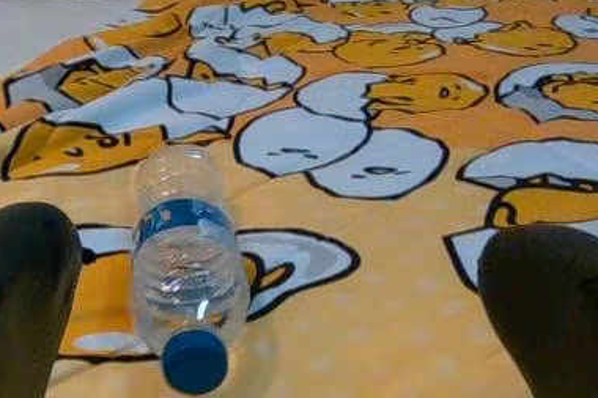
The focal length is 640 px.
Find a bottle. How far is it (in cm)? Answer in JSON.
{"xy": [191, 287], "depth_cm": 30.2}
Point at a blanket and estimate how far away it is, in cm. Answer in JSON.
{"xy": [386, 117], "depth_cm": 58.3}
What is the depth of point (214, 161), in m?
0.52
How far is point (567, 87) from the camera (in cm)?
64.1
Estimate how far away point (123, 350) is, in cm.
31.9
